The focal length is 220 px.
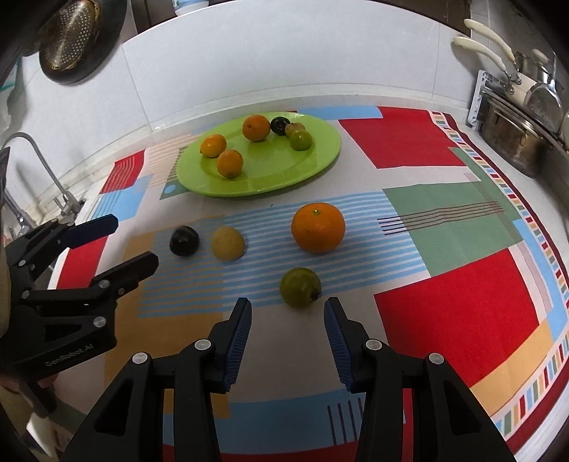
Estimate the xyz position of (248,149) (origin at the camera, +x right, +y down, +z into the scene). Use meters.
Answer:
(-0.054, -0.133, 0.282)

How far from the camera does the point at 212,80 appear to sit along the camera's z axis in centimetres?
27.7

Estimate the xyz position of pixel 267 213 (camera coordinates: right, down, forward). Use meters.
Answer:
(-0.019, -0.030, 0.209)

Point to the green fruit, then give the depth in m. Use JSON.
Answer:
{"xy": [299, 287], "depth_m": 0.136}

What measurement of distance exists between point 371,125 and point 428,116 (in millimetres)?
165

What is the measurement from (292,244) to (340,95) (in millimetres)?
311

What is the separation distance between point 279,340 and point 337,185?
16.5 cm

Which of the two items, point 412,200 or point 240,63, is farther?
point 240,63

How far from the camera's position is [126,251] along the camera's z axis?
0.20 metres

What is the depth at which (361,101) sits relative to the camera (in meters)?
0.33

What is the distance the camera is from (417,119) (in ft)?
1.05

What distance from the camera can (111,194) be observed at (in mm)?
274

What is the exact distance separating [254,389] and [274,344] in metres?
0.04

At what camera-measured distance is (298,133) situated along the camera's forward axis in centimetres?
25.1

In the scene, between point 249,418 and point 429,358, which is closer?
point 429,358

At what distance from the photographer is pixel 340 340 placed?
86mm

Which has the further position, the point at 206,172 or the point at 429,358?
the point at 206,172

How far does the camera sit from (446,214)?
188 mm
